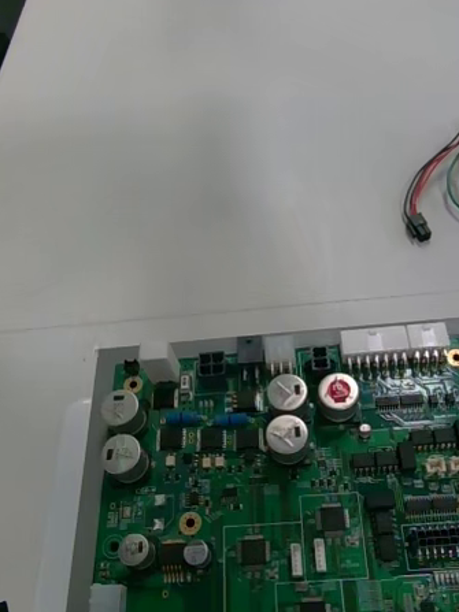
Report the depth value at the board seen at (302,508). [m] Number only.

0.220

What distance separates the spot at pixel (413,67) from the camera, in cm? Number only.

63.7

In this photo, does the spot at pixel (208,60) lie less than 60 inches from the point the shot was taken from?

Yes.

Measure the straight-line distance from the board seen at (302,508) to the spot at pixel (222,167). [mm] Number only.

423

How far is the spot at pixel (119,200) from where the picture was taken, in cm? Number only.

56.6

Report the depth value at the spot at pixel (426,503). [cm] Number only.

21.1

